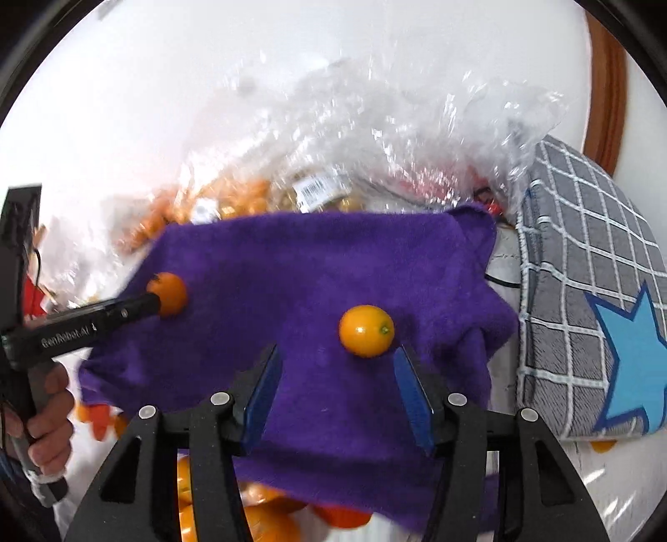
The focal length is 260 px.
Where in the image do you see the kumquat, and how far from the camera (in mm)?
(366, 330), 149 mm

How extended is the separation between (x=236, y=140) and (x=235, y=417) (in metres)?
0.34

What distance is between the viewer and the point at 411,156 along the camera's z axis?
232 millimetres

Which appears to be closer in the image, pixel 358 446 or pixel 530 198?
pixel 358 446

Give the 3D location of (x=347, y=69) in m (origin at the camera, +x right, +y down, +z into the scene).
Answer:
(0.010, -0.263, 0.234)

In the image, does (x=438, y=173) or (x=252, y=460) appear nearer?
(x=252, y=460)

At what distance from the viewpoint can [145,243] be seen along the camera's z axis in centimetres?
32.3

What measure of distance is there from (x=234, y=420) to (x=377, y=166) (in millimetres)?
251

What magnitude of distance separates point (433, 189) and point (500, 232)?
0.09 m

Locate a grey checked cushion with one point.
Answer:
(584, 271)

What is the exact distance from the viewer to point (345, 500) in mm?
84

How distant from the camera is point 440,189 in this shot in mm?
224

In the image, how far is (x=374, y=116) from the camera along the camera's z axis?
0.772 feet

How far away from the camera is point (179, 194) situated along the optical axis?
32.2 cm

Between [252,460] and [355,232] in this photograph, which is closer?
[252,460]

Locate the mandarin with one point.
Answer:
(169, 293)

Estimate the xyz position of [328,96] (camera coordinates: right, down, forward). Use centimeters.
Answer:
(-1.2, -22.2, 24.6)

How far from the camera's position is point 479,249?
7.84 inches

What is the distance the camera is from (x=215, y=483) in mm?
41

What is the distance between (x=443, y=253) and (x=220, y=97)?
368mm
